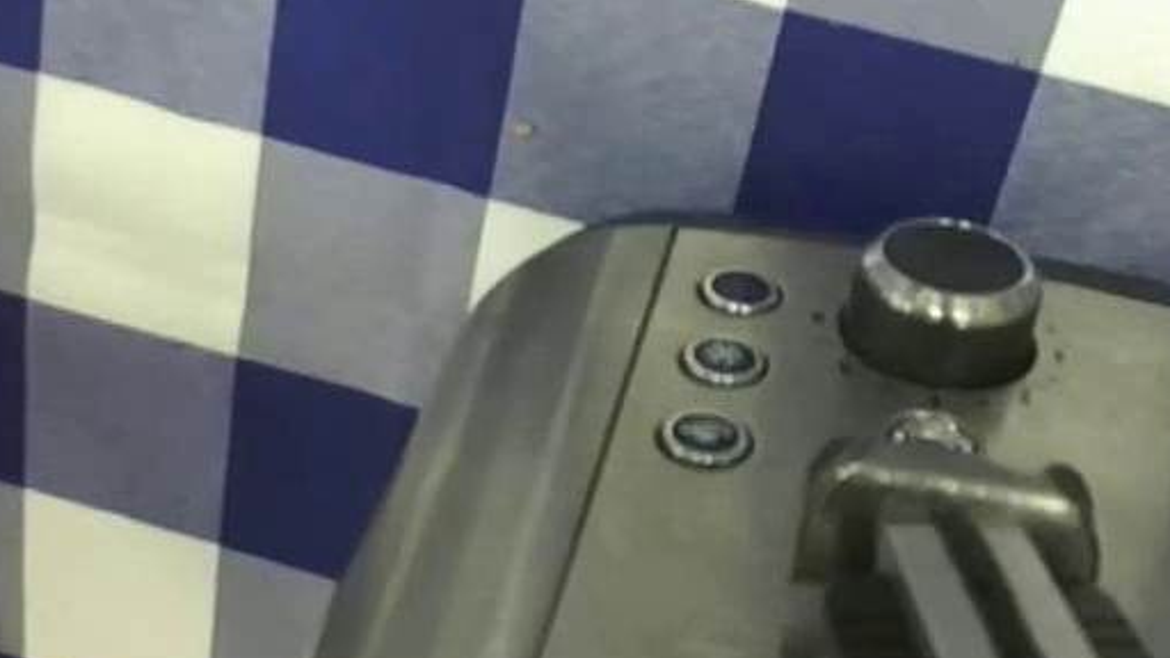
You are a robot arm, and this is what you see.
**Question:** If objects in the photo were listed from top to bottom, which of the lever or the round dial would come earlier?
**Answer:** The round dial.

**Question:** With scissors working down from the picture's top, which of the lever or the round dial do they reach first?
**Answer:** The round dial.

